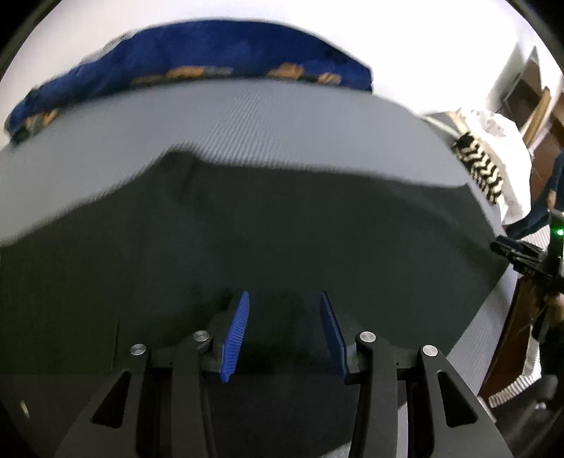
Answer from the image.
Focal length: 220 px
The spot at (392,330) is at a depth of 0.144 metres.
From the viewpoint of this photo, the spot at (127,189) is 0.127 metres away.
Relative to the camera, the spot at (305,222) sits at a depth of 0.165 metres.
